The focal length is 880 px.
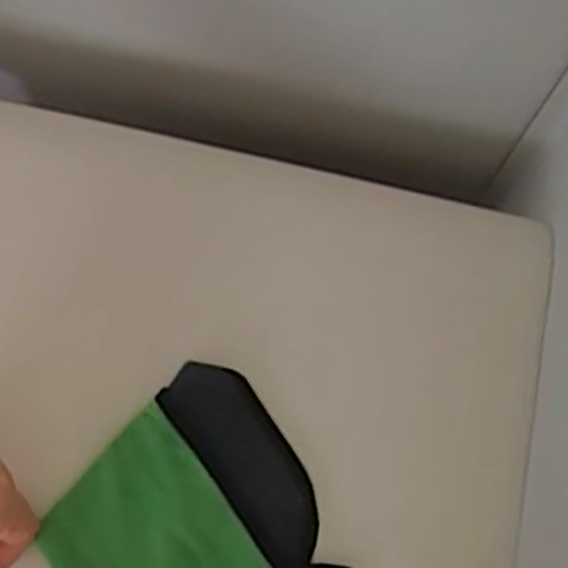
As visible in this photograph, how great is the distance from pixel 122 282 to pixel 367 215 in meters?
0.156

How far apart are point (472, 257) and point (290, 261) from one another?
10.4 cm

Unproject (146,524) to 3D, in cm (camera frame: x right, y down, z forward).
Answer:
(-6.8, 11.7, 43.3)

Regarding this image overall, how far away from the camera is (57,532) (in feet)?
1.410

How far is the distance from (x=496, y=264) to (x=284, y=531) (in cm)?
19.4

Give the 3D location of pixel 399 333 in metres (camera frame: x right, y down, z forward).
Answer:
(0.065, 0.028, 0.517)

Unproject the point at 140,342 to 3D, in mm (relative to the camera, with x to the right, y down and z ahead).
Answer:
(-91, 37, 554)

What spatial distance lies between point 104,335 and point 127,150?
4.77 inches

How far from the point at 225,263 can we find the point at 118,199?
0.076m

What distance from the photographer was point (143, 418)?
446 mm

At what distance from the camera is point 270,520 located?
1.442 feet

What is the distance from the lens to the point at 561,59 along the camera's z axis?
48.0 centimetres

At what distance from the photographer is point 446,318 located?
51.4cm

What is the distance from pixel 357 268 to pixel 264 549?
17.4 cm

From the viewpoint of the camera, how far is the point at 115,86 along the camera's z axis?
59.8cm

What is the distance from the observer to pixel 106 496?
17.18 inches

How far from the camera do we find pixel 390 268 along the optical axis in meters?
0.525

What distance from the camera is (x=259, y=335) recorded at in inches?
20.69
